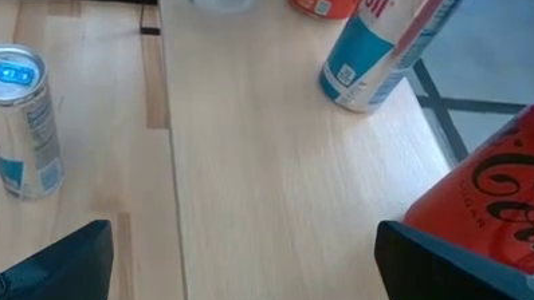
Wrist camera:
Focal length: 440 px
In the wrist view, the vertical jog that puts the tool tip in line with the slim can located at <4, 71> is 1.4 cm up.
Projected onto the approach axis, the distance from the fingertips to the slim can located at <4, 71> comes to 20.0 cm.
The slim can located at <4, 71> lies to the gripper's left.
